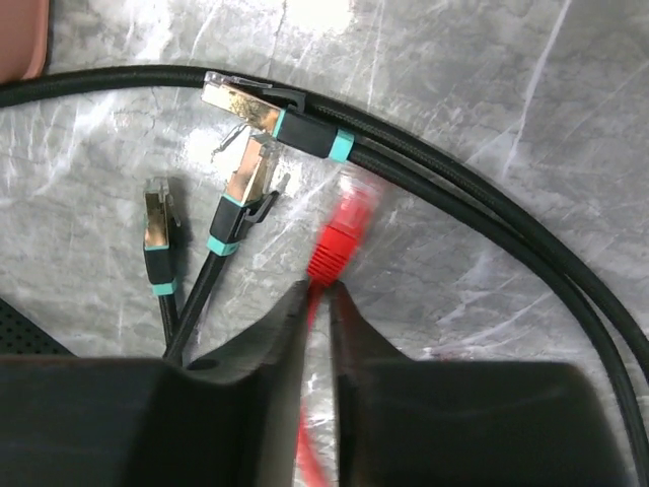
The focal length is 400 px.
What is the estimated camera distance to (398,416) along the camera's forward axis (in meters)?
0.03

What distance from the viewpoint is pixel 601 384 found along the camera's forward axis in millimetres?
155

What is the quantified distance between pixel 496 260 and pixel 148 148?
0.13m

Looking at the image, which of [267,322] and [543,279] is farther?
[543,279]

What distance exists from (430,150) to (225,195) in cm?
6.5

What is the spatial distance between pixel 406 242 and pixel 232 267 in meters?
0.07

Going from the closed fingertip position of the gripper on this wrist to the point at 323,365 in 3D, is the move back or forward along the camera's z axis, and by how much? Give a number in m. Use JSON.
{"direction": "forward", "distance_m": 0.022}

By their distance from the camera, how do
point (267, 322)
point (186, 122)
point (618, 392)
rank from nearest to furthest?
1. point (267, 322)
2. point (186, 122)
3. point (618, 392)

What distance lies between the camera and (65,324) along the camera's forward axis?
182mm

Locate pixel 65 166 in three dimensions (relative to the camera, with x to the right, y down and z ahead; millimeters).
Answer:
(-98, -27, 145)

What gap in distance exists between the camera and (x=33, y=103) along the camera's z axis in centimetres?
13.5

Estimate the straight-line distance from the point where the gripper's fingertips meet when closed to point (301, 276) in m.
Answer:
0.008

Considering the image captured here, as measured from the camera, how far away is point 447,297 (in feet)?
0.48

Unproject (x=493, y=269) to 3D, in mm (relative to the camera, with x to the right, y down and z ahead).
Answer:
(57, 10, 140)

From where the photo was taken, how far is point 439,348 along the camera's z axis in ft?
0.52

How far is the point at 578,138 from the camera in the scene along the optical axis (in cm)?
11.6

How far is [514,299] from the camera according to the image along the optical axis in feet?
0.47

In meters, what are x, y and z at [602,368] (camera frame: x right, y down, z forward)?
(0.105, 0.049, 0.152)

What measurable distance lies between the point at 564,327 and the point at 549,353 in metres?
0.01

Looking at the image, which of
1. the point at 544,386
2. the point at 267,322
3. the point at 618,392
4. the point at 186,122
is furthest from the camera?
the point at 618,392

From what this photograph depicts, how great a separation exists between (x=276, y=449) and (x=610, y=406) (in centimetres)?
15.2

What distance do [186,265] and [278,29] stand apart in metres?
0.09

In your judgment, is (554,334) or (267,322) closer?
(267,322)

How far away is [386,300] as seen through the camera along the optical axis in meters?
0.15

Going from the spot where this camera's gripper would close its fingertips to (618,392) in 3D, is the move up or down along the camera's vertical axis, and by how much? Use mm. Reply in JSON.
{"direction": "down", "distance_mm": 40}

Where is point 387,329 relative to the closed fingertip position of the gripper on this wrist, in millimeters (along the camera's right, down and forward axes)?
(27, 16, 8)

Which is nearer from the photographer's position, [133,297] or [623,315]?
[623,315]
